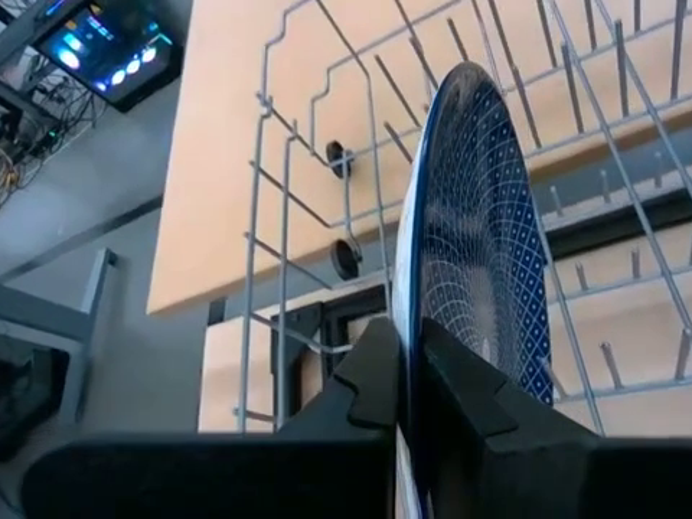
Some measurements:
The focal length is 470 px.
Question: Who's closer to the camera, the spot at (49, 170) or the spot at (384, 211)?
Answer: the spot at (384, 211)

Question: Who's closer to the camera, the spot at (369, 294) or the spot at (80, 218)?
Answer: the spot at (369, 294)

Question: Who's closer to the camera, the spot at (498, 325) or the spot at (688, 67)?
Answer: the spot at (498, 325)

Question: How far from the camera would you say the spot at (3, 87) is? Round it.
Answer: 311cm

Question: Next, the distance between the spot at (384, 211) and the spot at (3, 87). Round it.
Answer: 369cm

